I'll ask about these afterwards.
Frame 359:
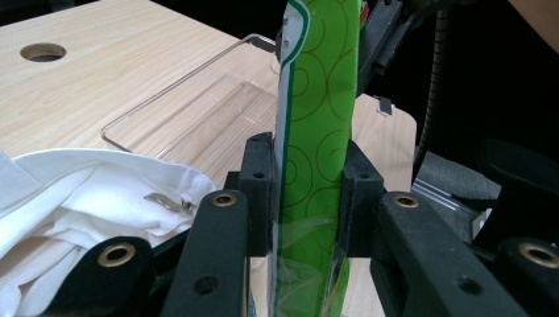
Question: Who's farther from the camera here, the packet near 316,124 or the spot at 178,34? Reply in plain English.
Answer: The spot at 178,34 is deeper.

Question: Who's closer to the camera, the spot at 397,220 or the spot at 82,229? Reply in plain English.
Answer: The spot at 397,220 is nearer.

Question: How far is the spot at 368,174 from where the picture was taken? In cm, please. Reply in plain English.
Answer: Somewhere near 8.4 centimeters.

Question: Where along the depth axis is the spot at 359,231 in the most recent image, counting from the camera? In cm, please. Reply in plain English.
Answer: I'd say 8.6 centimeters.

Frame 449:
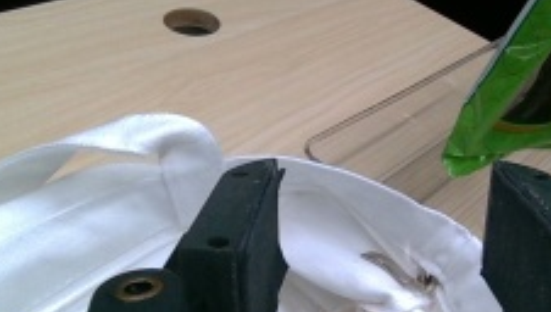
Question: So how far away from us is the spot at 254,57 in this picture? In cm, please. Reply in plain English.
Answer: Roughly 46.6 centimeters.

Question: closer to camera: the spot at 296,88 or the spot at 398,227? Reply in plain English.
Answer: The spot at 398,227 is closest.

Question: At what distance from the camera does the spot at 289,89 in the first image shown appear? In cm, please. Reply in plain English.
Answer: Roughly 8.0 centimeters.

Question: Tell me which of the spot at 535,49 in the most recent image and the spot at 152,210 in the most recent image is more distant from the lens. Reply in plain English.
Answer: The spot at 152,210 in the most recent image is the more distant one.

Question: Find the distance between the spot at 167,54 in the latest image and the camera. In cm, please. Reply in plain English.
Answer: Estimated at 45.0 centimeters.

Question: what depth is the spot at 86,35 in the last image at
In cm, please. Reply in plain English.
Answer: The depth is 45.6 centimeters.

